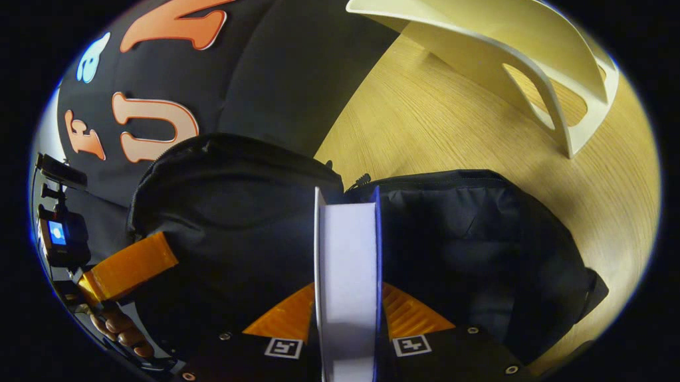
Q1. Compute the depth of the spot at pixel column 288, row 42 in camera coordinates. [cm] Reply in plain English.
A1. Relative to the camera, the spot at pixel column 288, row 42 sits at a depth of 33.6 cm.

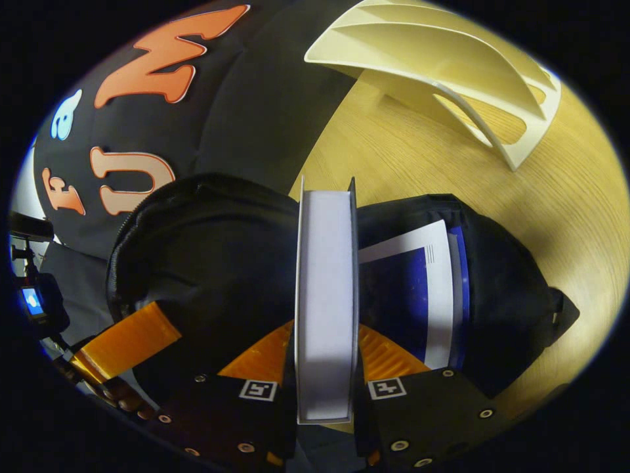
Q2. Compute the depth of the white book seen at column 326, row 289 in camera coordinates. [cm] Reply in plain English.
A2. Relative to the camera, the white book seen at column 326, row 289 sits at a depth of 12.2 cm.

